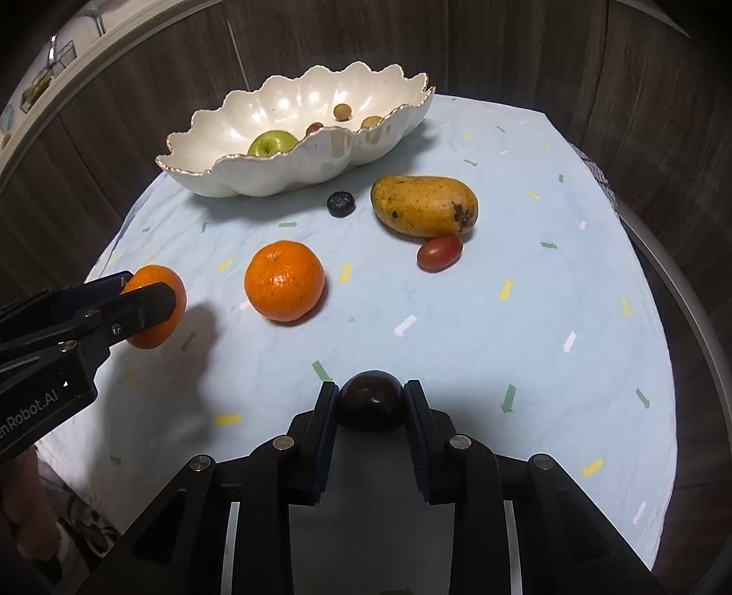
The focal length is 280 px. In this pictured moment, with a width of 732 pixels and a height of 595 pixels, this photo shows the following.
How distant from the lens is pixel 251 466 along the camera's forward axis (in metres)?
0.063

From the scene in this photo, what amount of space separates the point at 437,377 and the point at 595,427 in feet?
0.308

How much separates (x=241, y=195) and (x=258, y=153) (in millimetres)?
57

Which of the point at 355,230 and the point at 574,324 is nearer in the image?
the point at 574,324

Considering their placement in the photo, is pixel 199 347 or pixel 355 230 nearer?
pixel 199 347

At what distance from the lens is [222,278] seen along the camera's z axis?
18.1cm

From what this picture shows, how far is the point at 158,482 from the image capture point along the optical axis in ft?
0.355

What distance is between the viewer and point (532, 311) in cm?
14.2

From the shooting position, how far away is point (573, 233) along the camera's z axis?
16.7cm

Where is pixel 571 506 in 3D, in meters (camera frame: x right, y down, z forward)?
(0.050, 0.047, 0.043)

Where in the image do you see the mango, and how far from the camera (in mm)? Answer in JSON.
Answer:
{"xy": [422, 206], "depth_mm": 153}

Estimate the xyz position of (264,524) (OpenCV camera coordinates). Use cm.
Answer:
(-2.2, 4.5, 4.5)

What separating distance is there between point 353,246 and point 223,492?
15.6 cm

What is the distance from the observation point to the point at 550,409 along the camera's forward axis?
0.114 m

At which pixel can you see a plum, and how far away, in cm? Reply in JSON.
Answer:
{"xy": [369, 401], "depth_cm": 10.3}

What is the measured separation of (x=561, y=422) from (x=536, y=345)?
1.73 inches

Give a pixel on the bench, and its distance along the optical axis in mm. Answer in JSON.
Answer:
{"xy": [525, 320], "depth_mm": 140}

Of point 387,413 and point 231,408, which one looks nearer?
point 387,413

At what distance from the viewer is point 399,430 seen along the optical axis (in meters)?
0.119

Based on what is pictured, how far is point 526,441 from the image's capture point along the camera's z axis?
108mm
